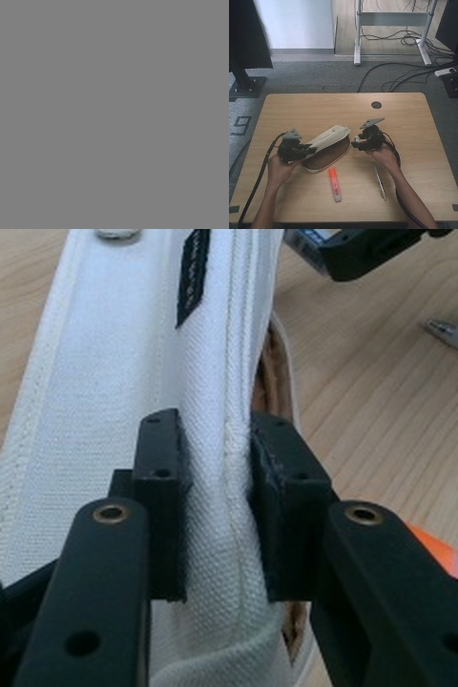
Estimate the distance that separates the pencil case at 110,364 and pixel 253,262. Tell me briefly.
Roughly 8.4 cm in a straight line.
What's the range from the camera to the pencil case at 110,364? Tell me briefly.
Somewhere near 19.4 cm.
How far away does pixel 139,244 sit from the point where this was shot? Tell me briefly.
22.8 cm, roughly.
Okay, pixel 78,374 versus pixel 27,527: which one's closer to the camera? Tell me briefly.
That would be pixel 27,527.
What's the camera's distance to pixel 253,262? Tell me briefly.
It's roughly 13.9 cm from the lens.
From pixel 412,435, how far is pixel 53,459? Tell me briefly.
17.6 cm
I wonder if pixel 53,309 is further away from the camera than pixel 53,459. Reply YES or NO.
YES
